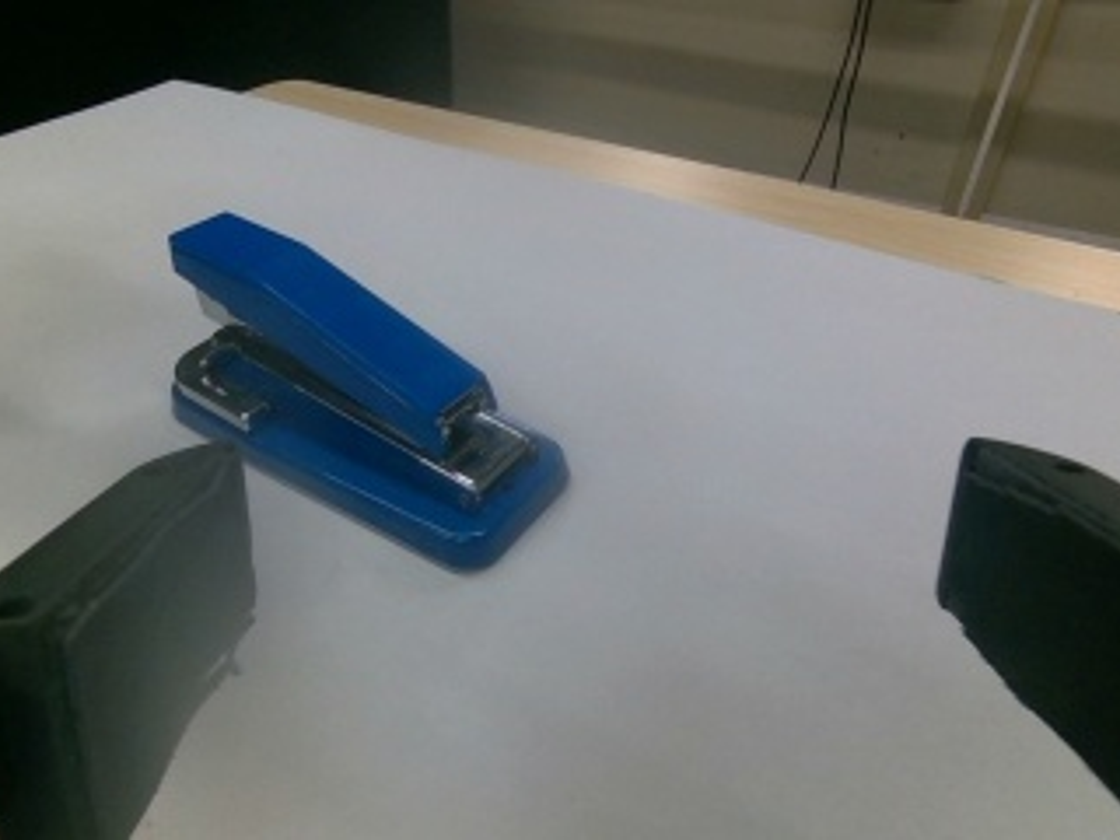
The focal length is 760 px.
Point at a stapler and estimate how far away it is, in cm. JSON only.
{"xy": [351, 404], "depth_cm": 21.8}
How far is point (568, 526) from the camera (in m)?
0.211
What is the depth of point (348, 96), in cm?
58.5
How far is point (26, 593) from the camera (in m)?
0.061
